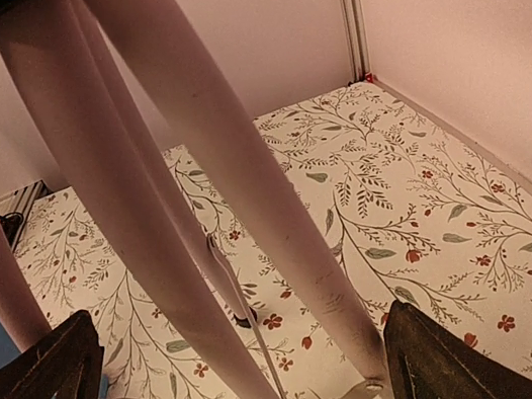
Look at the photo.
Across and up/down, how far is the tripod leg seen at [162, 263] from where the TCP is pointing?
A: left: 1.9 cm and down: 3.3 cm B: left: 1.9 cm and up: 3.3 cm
B
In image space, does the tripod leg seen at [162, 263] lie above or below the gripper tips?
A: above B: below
A
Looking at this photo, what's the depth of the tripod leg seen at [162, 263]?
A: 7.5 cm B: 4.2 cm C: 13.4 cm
A
